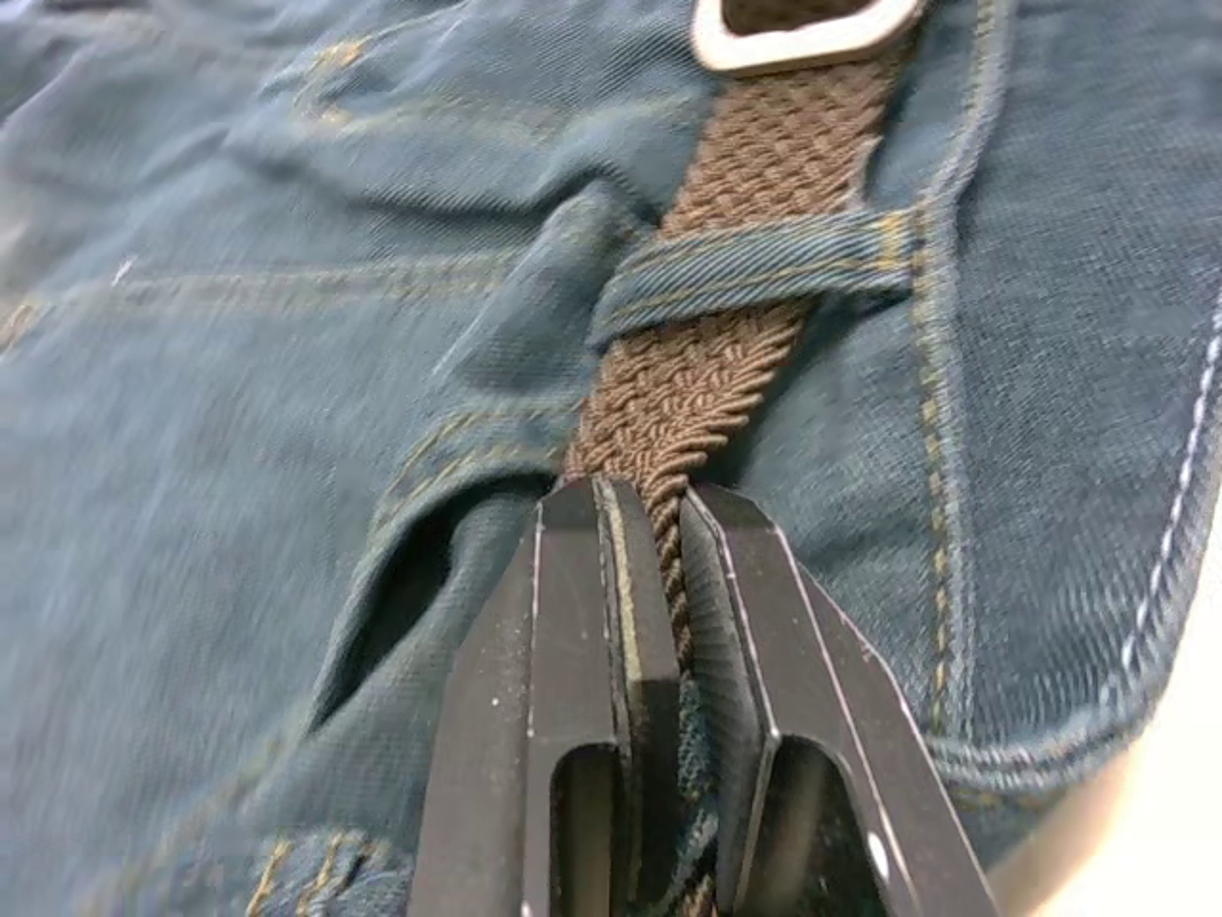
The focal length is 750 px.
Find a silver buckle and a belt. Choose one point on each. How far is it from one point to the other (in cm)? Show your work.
Silver buckle: pixel (854, 37), depth ≈ 12.6 cm
Belt: pixel (631, 644), depth ≈ 6.5 cm
Difference in the image plane ≈ 9.7 cm
Depth difference = 12.6 − 6.5 = 6.1 cm
Straight-line distance = √(difference in the image plane² + depth difference²) = √(9.7² + 6.1²) = 11.5 cm
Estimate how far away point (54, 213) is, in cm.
23.0
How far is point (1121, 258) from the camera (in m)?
0.102
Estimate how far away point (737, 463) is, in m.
0.100
